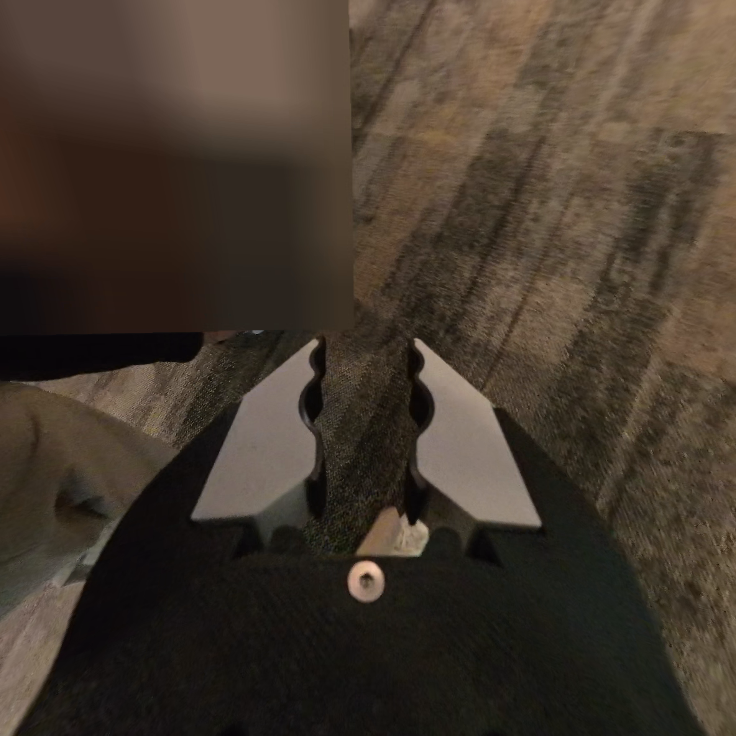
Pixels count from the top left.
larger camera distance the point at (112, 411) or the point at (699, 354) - The point at (112, 411)
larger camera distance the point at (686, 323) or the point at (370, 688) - The point at (686, 323)
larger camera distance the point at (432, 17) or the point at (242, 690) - The point at (432, 17)
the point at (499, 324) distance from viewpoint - 68.2cm
